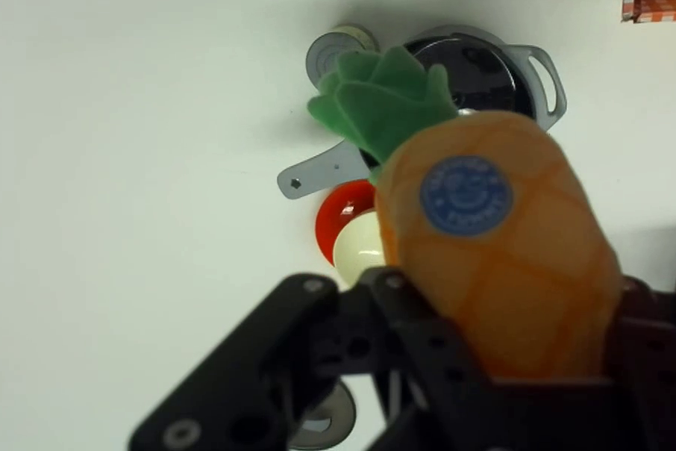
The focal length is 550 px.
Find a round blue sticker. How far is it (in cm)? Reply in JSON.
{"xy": [465, 187], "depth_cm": 13.0}
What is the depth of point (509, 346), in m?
0.11
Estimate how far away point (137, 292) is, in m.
0.54
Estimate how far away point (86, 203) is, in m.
0.51
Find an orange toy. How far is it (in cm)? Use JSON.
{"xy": [495, 240], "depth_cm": 12.3}
